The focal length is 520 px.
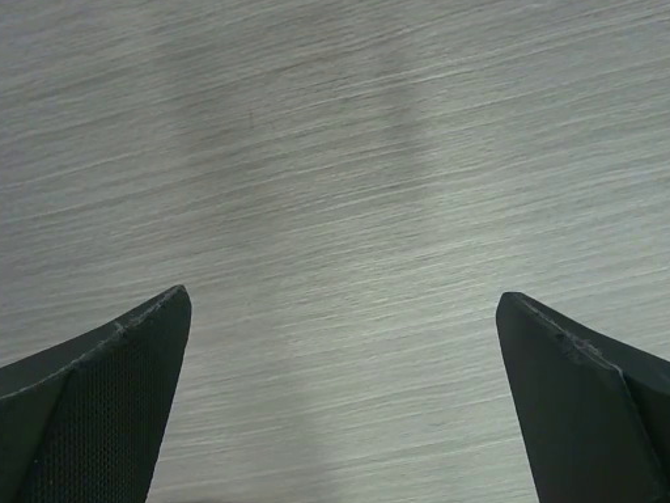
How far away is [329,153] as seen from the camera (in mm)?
338

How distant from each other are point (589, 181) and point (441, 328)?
13.8 cm

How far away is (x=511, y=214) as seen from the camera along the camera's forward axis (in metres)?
0.334

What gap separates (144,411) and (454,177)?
260mm

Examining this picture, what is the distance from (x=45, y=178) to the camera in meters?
0.361

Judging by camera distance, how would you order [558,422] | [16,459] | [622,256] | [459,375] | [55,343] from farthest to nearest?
1. [55,343]
2. [459,375]
3. [622,256]
4. [558,422]
5. [16,459]

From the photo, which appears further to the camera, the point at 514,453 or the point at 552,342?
the point at 514,453

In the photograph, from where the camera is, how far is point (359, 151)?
13.20 inches

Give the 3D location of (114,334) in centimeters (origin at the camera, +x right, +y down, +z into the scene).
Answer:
(-4.6, 1.7, 11.0)

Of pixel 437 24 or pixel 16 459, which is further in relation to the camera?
pixel 437 24

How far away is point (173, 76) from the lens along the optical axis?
336 millimetres

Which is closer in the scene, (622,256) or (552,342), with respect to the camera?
(552,342)

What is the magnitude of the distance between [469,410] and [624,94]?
0.237 m

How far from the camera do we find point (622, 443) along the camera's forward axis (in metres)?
0.083

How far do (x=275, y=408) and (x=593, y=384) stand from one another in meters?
0.319

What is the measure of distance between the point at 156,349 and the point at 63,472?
41 millimetres

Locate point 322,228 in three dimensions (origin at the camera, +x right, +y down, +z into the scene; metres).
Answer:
(-0.008, -0.016, 0.350)

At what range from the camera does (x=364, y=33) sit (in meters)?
0.318

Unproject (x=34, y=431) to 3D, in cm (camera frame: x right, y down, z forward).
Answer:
(-4.5, 2.7, 7.9)

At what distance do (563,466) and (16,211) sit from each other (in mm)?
385

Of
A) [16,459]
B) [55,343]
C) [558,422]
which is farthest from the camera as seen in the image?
[55,343]

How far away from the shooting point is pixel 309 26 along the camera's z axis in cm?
32.1

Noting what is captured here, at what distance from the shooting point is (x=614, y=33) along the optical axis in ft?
0.992
